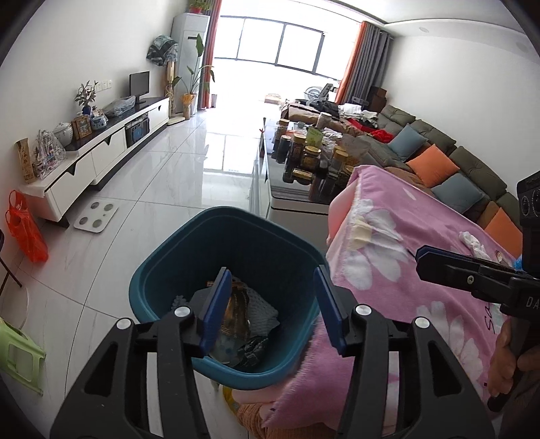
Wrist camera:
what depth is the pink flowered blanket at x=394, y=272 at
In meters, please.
0.182

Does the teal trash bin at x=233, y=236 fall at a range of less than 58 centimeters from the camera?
yes

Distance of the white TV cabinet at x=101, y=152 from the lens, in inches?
42.4

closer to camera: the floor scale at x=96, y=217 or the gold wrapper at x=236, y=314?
gold wrapper

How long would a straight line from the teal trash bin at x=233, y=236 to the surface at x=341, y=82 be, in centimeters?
371.2

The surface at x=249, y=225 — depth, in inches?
10.9

